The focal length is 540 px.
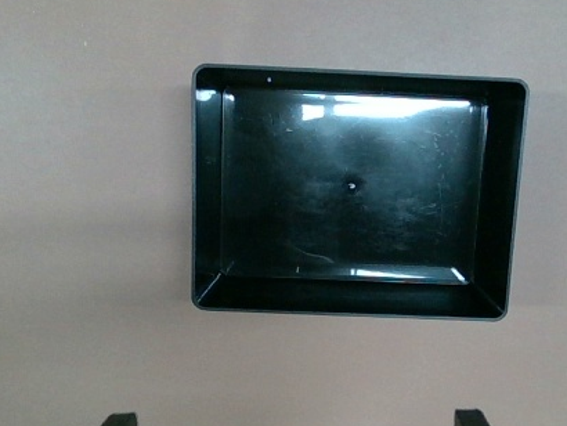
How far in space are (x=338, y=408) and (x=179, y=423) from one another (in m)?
0.200

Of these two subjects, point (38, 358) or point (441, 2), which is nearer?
point (441, 2)

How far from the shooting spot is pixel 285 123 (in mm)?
612

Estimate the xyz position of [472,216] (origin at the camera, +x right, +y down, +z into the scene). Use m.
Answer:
(0.221, 0.004, 0.608)

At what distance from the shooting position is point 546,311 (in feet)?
2.020

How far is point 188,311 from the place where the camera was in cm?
65.5

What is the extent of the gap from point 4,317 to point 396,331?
47.4cm

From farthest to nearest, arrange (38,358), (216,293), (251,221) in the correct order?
(38,358) → (251,221) → (216,293)

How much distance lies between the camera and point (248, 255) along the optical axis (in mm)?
638

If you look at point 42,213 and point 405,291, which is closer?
point 405,291

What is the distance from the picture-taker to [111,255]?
2.140ft

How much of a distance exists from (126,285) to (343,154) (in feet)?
0.990

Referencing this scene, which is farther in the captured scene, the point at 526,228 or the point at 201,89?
the point at 526,228

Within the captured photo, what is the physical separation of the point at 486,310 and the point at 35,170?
0.530 meters

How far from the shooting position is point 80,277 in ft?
2.163

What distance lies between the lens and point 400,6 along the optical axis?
1.909 ft

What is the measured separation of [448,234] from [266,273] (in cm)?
22.0

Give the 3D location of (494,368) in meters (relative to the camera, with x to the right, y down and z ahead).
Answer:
(0.259, 0.191, 0.631)

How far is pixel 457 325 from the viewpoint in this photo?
2.062 ft

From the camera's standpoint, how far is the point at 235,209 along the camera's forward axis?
631 millimetres

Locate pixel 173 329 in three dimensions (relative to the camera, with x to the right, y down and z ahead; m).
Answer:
(-0.132, 0.142, 0.659)

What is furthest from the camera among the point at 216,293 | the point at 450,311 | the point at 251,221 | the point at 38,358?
the point at 38,358

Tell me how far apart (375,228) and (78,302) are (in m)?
0.367
